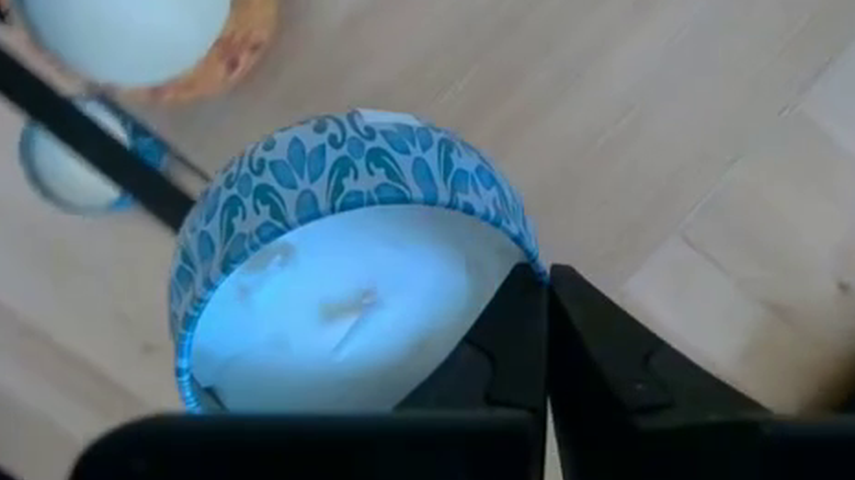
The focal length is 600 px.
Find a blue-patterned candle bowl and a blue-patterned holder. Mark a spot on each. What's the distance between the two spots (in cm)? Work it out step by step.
Blue-patterned candle bowl: pixel (357, 236), depth ≈ 10.4 cm
Blue-patterned holder: pixel (357, 159), depth ≈ 9.3 cm
Offset across the image ≈ 1.3 cm
Depth offset = 10.4 − 9.3 = 1.1 cm
Distance = √(offset across the image² + depth offset²) = √(1.3² + 1.1²) = 1.7 cm
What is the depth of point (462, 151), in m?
0.102
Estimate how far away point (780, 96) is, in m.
0.182
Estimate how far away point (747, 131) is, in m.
0.184
